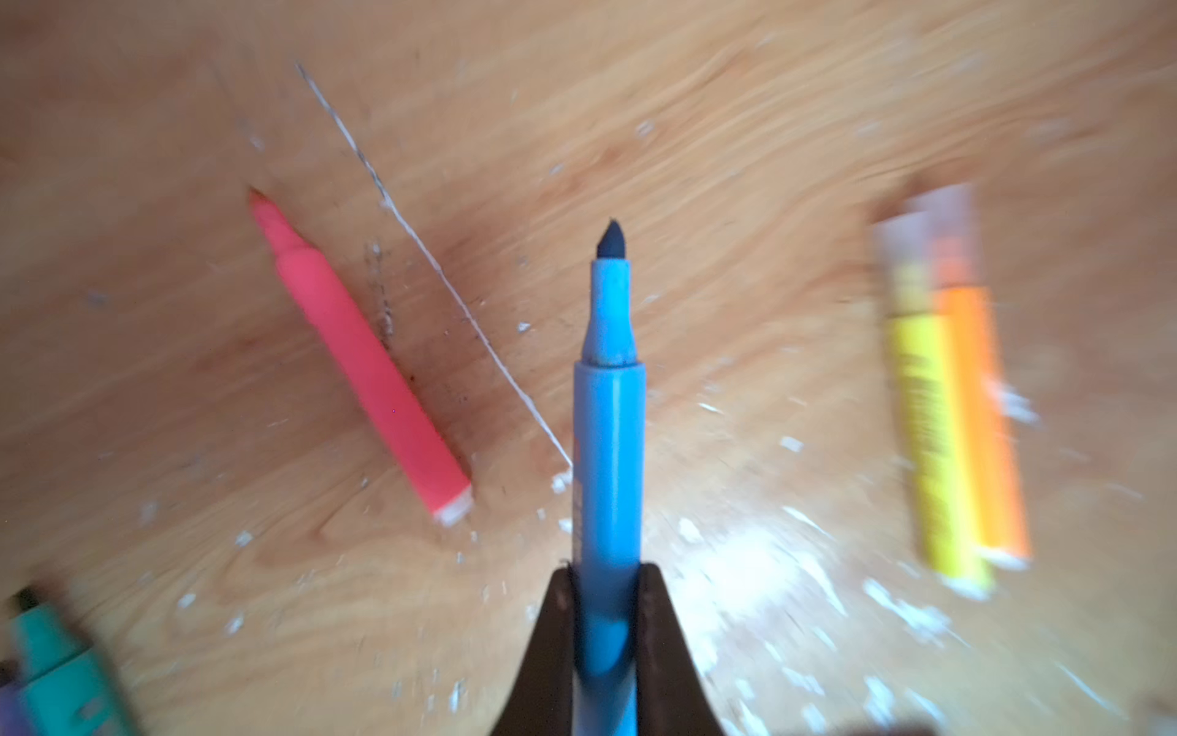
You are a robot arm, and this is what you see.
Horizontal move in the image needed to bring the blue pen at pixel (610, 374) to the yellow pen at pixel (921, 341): right.
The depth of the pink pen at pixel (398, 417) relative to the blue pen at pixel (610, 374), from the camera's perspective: farther.
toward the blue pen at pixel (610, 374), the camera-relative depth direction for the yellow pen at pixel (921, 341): closer
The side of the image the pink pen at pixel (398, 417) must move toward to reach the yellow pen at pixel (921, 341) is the right.
